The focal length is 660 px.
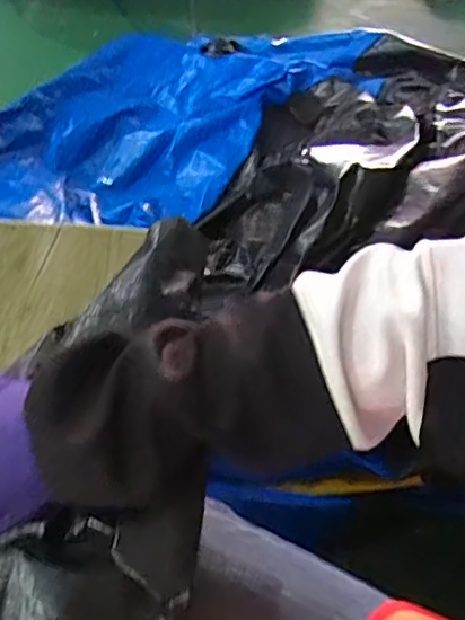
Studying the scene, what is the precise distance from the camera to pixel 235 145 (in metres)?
1.033

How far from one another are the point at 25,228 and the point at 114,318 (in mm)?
202

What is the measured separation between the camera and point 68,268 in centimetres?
54.4

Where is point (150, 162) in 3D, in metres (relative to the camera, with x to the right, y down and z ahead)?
(-0.132, -0.237, 1.038)

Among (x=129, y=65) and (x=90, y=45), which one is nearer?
(x=129, y=65)

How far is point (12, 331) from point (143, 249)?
0.133 m

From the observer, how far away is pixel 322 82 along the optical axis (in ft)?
3.539

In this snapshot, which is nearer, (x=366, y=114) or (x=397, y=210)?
(x=397, y=210)

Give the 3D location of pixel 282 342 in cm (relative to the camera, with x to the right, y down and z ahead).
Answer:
(2.6, 1.6, 34.8)

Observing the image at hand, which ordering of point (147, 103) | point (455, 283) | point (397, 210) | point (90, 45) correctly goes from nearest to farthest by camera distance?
point (455, 283)
point (397, 210)
point (147, 103)
point (90, 45)

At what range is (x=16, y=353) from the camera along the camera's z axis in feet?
1.617

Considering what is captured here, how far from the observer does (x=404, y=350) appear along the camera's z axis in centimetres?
32.6

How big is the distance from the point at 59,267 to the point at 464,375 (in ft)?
1.130

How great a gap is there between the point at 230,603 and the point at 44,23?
1.666 m

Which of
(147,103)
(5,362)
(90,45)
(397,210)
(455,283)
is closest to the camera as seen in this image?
(455,283)

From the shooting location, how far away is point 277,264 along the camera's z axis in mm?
705

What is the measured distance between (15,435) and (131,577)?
0.323ft

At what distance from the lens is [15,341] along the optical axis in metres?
0.504

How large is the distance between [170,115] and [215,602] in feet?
2.720

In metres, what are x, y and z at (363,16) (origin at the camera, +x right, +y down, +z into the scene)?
(0.407, -0.911, 1.994)

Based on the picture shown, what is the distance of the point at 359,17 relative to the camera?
1.965m

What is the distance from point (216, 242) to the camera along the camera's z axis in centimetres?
95.9
